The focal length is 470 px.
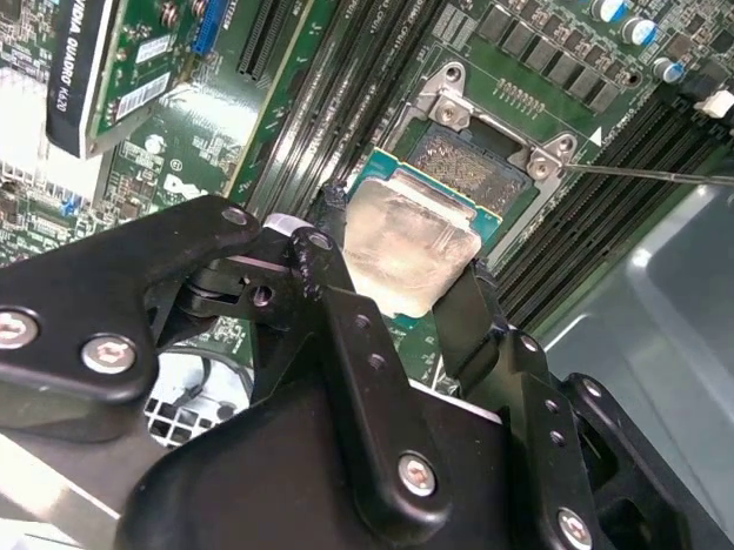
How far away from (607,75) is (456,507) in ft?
0.56

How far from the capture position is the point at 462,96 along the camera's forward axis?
18.0 centimetres

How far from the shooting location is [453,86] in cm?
17.7

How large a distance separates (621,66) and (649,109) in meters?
0.02

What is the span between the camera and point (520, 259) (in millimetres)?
218

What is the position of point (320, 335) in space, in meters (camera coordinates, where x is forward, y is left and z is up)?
(0.085, 0.008, -0.011)

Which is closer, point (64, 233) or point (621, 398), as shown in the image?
point (621, 398)

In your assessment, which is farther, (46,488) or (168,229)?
(168,229)

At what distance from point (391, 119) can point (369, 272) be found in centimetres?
7.2

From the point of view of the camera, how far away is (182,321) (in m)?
0.10

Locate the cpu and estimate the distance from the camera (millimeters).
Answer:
(409, 241), 142 millimeters

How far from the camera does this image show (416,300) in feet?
0.51

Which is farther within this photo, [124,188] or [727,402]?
[124,188]

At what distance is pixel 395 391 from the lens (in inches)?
2.93

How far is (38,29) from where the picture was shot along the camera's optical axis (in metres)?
0.17

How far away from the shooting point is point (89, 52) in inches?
4.32

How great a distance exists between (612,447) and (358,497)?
64 millimetres

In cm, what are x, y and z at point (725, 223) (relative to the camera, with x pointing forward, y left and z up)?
(18.7, -14.6, 2.1)
